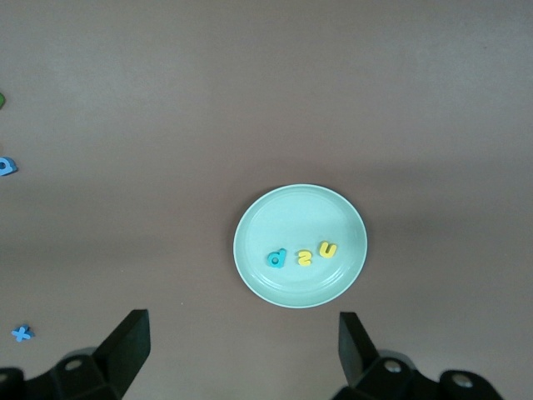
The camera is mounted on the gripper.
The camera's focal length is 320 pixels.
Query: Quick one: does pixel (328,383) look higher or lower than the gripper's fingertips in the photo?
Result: Lower.
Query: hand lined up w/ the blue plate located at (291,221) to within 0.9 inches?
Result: No.
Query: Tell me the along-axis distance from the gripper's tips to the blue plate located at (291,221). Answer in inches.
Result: 12.7
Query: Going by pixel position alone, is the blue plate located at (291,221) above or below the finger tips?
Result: Above.
